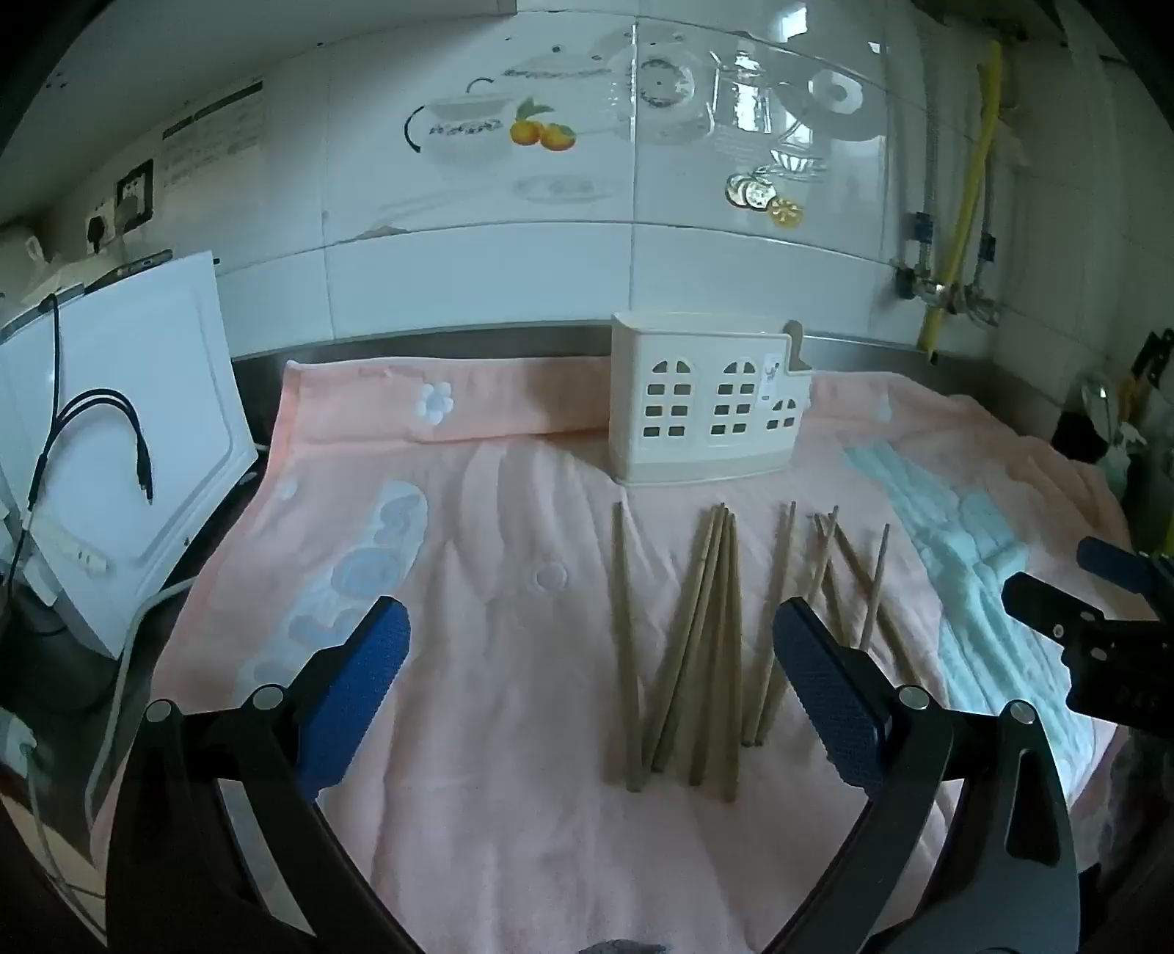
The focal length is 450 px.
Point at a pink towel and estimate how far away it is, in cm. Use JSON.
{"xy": [477, 587], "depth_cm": 29.4}
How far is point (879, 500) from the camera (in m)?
0.392
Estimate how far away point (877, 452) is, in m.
0.480
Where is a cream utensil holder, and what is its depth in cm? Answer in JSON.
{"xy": [708, 400], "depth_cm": 37.2}
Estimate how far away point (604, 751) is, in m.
0.198
